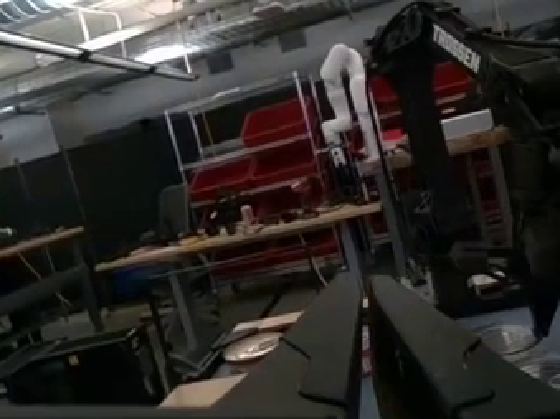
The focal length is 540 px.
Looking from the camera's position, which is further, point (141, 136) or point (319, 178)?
point (141, 136)

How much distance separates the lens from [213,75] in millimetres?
4974

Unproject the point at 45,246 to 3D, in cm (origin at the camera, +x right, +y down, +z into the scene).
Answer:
(-160.2, 25.5, 383.0)

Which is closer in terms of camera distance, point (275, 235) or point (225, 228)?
point (275, 235)

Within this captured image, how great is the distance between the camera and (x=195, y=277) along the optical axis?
12.048ft

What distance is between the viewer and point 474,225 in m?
0.697

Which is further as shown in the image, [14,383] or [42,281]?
[42,281]

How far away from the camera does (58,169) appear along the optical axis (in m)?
4.517

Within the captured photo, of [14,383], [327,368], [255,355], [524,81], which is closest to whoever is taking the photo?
[327,368]

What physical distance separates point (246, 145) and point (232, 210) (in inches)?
18.17

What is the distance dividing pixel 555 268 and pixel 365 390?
0.815 ft

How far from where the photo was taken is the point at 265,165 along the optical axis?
3.608 m

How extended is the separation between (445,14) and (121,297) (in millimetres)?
3453

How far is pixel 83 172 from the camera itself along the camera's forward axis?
4.478 meters

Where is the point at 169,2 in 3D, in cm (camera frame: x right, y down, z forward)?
(-92.9, -176.6, 464.1)

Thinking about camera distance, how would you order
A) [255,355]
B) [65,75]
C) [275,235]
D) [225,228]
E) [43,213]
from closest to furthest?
[255,355] < [275,235] < [225,228] < [43,213] < [65,75]

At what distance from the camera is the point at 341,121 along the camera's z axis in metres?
2.844

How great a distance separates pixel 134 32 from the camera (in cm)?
473.8

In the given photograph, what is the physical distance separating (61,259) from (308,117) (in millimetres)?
1985

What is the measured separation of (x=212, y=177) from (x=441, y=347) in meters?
3.637

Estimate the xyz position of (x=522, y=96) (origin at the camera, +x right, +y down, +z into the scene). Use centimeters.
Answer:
(22.6, -10.6, 47.9)

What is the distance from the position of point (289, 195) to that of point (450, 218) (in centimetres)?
265.2

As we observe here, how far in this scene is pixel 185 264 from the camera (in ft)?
11.844
